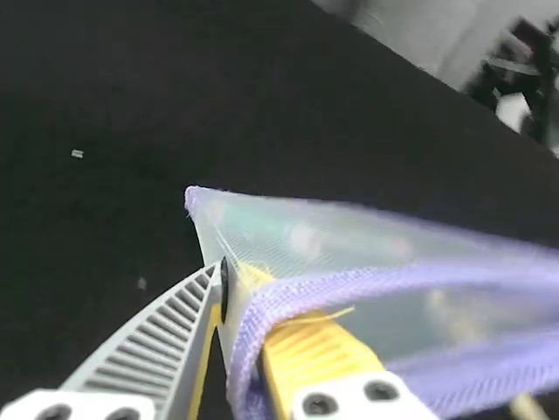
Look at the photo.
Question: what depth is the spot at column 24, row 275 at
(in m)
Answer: 0.276 m.

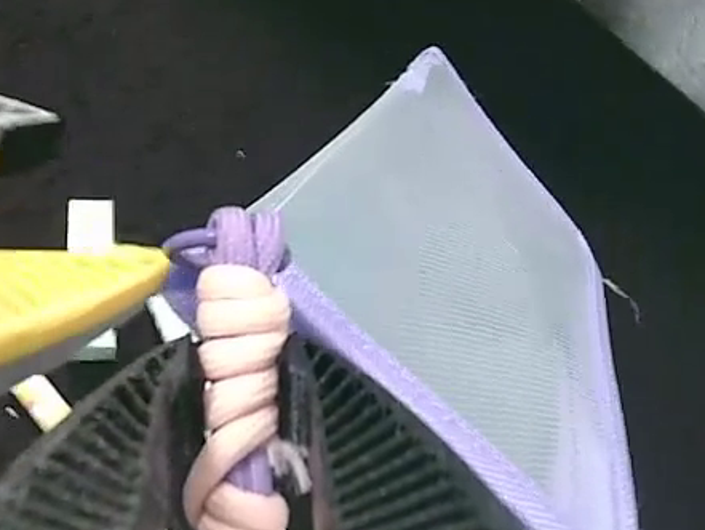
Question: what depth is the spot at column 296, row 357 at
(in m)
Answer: 0.121 m.

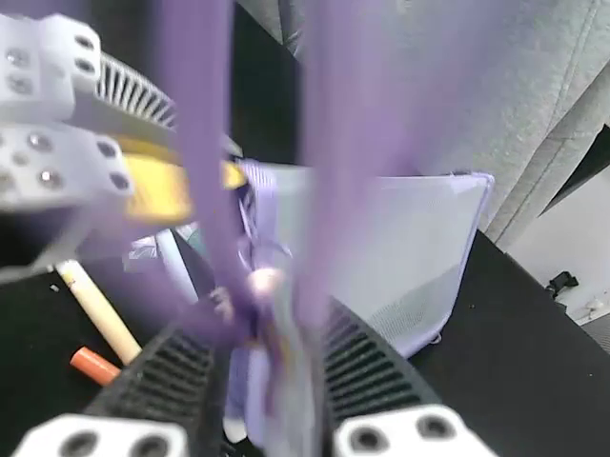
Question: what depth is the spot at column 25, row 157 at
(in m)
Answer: 0.097 m.

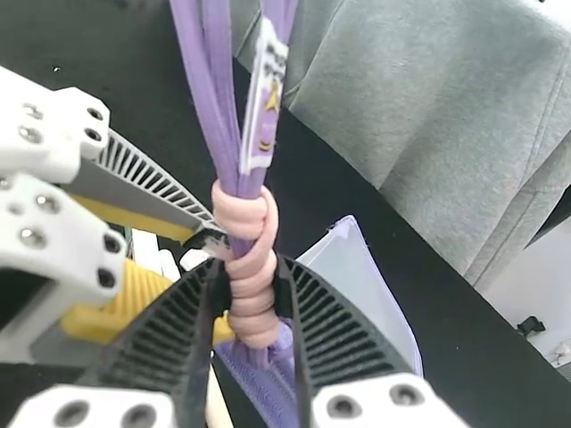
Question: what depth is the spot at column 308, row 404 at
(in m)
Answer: 0.077 m.

